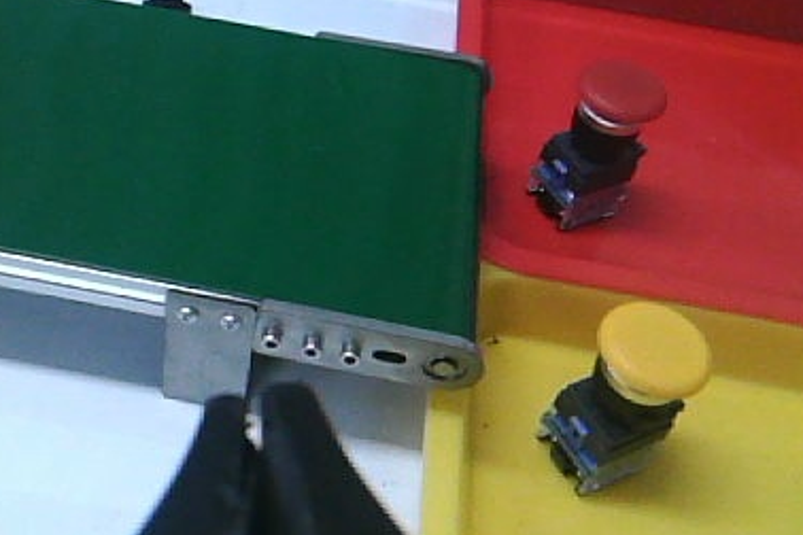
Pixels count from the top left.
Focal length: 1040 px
Question: When adding a border on one side to centre the yellow button at pixel (655, 355), which side is left without a border, right or left?
Answer: left

Question: Moving the red tray at pixel (782, 200) which way, left or right, would make it more off-centre in the picture?
Answer: right

Question: Which of the yellow button at pixel (655, 355) or the red button at pixel (619, 90) sits with a smaller gap to the image's upper border?
Answer: the red button

